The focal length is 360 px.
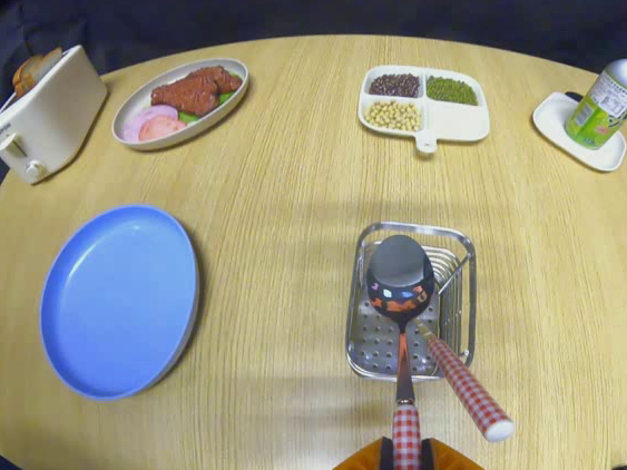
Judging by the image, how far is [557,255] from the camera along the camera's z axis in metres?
0.29

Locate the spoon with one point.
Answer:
(402, 314)

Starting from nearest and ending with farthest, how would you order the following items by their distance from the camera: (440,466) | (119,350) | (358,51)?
(440,466), (119,350), (358,51)

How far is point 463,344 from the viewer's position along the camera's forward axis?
259 mm

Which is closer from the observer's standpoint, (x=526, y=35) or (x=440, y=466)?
(x=440, y=466)

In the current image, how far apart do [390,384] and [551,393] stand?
0.14m

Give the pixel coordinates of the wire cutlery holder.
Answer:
(463, 246)

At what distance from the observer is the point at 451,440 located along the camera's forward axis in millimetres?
222

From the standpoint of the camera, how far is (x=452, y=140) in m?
0.38

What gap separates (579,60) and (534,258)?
63.1cm

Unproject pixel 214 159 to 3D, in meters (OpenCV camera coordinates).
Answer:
(-0.119, -0.102, 0.412)

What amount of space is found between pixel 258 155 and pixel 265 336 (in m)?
0.23

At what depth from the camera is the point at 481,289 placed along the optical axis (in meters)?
0.28

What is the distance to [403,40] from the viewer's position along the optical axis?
53.9 centimetres

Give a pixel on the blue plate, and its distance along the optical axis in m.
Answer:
(121, 302), 0.325 m

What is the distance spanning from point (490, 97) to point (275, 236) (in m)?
0.36

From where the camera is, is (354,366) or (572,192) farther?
(572,192)

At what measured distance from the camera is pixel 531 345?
25.1 centimetres

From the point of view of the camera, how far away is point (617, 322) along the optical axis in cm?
24.4

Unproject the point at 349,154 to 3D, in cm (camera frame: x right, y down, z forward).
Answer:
(3.5, -10.1, 38.8)
